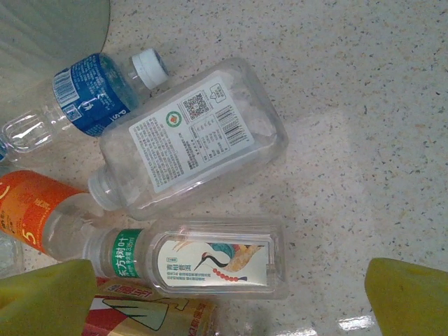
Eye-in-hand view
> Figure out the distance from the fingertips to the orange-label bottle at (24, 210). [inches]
7.8
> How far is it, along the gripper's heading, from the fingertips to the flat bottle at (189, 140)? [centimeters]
13.0
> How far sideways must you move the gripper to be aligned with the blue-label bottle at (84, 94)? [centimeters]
left: 11.6
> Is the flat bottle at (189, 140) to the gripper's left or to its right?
left
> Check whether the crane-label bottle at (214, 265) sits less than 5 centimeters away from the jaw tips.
no
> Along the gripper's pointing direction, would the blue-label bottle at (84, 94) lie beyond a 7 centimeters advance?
yes
